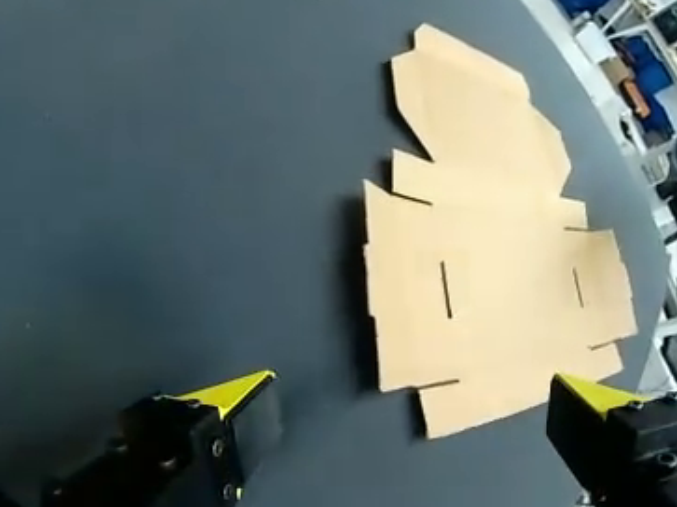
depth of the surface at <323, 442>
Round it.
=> 22 cm
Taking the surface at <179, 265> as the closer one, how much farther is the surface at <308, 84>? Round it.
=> 8 cm
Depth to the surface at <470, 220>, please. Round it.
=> 32 cm
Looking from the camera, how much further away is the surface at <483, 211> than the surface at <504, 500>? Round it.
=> 8 cm
